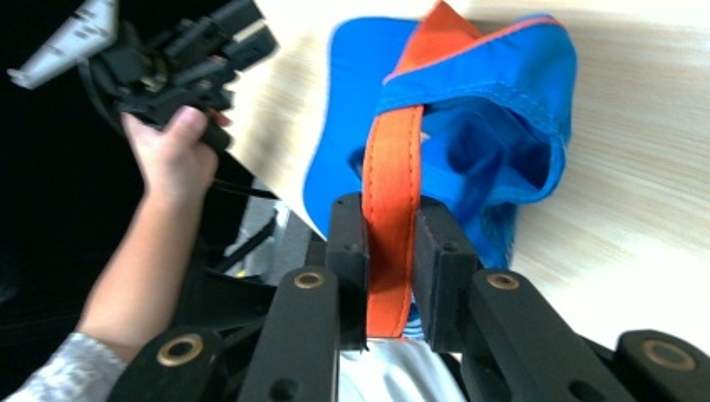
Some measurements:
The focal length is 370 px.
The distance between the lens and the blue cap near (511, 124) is 18.8 centimetres.
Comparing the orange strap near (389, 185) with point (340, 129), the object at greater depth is point (340, 129).
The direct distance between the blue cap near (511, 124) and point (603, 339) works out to 11.3 centimetres.
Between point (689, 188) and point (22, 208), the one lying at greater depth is point (22, 208).
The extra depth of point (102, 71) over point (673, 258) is 11.0 centimetres.
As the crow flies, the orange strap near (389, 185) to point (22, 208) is 119.8 centimetres.
